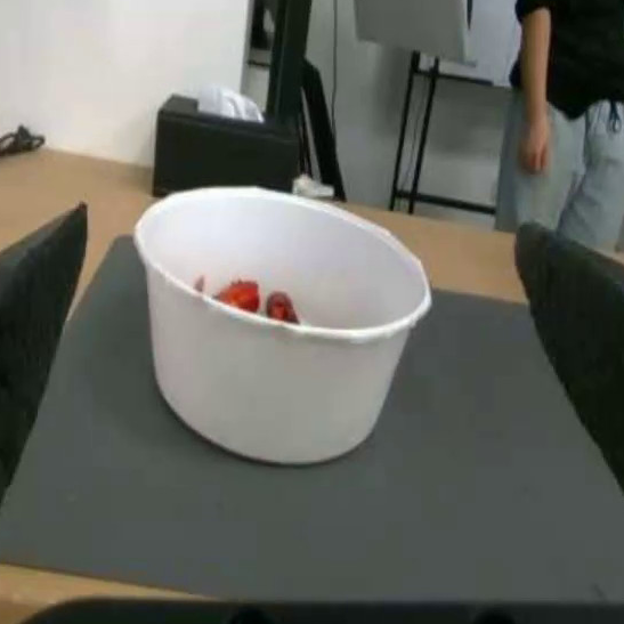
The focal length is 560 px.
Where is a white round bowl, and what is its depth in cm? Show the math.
Position in the image: (284, 394)
Edge pixels: (144, 264), (391, 379)
Apparent span = sqrt((391 - 144)^2 + (379 - 264)^2) = 272 px
Real span: about 18.8 cm
Depth = focal length * real span / apparent span = 560 * 18.8 / 272 = 38.7 cm
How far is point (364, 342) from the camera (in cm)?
35.9
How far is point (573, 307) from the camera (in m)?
0.107
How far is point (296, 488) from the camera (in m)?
0.384
